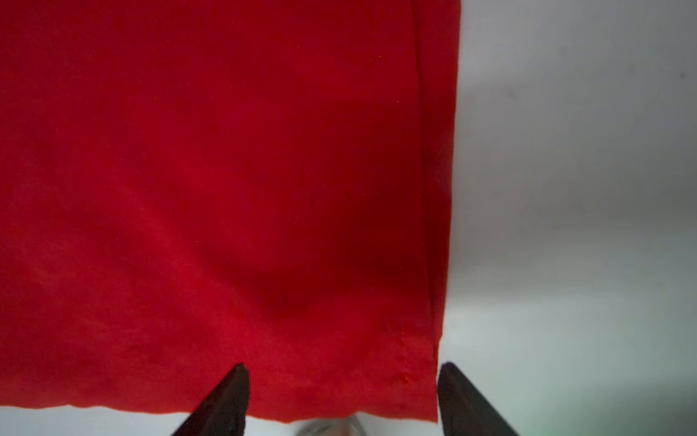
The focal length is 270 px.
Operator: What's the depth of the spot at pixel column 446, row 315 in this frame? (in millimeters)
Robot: 145 millimeters
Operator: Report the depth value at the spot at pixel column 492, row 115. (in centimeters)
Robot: 12.7 centimeters
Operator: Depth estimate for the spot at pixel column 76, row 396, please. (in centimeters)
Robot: 14.5 centimeters
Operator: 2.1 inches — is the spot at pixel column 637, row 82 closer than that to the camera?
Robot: no
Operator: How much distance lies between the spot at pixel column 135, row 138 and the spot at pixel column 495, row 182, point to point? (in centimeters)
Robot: 16.4 centimeters
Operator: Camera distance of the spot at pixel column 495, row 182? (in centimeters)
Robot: 13.2 centimeters
